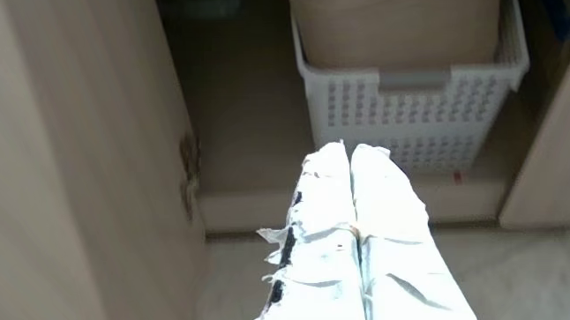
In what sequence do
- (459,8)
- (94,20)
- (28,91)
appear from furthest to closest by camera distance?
(459,8) → (94,20) → (28,91)

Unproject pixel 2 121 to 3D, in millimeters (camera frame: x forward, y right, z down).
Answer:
(323, -157, -21)

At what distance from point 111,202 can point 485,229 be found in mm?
563

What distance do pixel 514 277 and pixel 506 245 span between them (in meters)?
0.050

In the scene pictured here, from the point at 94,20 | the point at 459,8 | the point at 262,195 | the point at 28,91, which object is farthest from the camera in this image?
the point at 262,195

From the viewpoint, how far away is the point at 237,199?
0.747 m

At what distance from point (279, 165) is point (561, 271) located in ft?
1.380

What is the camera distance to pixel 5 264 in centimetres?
32.5

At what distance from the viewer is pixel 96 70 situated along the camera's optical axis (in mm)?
446

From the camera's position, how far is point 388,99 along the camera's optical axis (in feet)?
2.205

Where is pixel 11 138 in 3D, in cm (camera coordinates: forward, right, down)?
(33.0, -15.6, -1.2)

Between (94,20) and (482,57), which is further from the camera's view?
(482,57)

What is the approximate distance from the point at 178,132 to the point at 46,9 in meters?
0.297

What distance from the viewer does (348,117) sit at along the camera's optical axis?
2.305ft

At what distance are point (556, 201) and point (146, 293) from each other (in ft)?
1.691

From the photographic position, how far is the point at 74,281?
0.405m

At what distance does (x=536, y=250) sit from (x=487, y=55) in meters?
0.302

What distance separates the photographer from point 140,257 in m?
0.535

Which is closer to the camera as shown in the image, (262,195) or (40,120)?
(40,120)

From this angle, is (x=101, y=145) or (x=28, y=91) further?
(x=101, y=145)

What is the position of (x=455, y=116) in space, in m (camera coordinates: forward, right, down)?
(0.697, 0.208, -0.052)

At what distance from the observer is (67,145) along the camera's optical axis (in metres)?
0.395

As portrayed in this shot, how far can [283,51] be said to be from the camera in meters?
0.955
